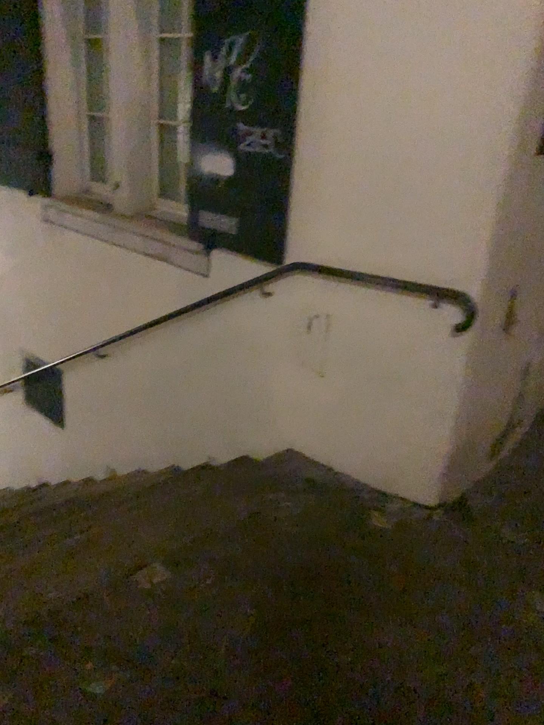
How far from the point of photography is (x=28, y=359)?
15.7ft

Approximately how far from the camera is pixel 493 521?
7.45ft

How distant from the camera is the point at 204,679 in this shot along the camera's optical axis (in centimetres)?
158

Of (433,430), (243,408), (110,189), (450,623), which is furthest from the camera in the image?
(110,189)

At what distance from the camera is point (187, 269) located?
312cm

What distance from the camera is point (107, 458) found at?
412 cm

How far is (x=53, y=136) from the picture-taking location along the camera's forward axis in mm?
3633

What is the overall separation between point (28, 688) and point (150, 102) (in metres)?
2.79

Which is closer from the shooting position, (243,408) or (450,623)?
(450,623)

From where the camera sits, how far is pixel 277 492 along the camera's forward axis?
245cm

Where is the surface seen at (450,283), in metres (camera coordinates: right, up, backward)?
(0.63, 0.25, -2.11)

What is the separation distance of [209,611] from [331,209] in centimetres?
153

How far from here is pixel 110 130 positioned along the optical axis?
3.71 meters

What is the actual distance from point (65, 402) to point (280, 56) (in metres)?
3.03

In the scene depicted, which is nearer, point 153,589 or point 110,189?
point 153,589

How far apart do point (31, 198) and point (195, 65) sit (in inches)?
72.1

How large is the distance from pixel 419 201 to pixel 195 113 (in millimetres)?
1209

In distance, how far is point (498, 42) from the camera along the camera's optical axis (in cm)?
181

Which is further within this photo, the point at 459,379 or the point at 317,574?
the point at 459,379

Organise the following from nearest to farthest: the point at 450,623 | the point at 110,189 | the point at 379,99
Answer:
the point at 450,623 → the point at 379,99 → the point at 110,189

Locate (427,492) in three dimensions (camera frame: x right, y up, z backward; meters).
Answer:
(0.61, -0.54, -2.35)

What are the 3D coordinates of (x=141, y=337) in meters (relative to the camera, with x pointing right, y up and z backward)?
(-0.77, 0.10, -3.56)

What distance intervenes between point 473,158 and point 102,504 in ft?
7.43
